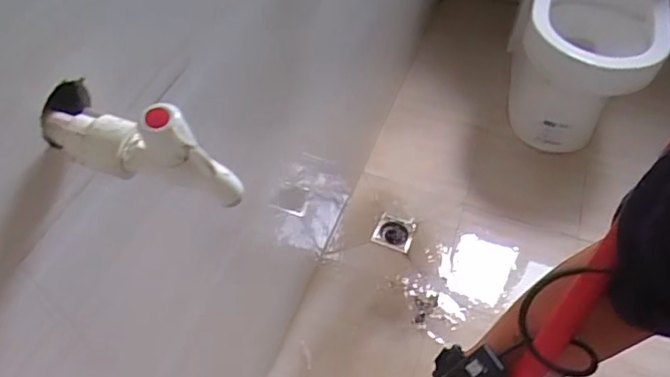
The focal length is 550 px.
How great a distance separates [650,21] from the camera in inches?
55.40

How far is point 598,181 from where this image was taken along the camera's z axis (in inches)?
61.68

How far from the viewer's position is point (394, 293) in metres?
1.305

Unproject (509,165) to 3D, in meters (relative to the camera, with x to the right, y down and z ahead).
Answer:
(0.486, -0.066, 1.535)

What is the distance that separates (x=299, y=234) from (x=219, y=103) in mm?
392

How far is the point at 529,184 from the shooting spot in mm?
1523

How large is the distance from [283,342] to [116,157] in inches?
37.53

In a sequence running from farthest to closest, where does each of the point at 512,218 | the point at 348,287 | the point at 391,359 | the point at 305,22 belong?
the point at 512,218, the point at 348,287, the point at 391,359, the point at 305,22

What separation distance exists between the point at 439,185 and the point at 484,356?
1.122 m

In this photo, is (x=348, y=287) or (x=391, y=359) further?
(x=348, y=287)

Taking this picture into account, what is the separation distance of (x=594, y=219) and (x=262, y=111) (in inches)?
36.99

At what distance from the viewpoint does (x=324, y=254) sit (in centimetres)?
136.2

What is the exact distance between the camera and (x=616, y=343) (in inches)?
17.82

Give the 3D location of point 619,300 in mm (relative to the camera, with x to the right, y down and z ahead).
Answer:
(194, 77, 376)

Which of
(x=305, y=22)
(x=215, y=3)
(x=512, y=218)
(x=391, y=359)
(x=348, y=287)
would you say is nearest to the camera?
(x=215, y=3)

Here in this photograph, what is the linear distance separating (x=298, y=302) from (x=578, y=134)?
883 millimetres

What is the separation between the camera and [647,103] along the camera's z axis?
144.5 cm

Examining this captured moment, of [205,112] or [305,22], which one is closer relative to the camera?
[305,22]

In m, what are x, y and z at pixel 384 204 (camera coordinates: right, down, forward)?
(0.131, 0.044, 1.462)

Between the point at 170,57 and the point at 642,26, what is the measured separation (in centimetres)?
117.4

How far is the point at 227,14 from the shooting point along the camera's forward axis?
0.765m

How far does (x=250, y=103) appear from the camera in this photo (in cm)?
119.7

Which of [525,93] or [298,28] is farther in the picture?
[525,93]
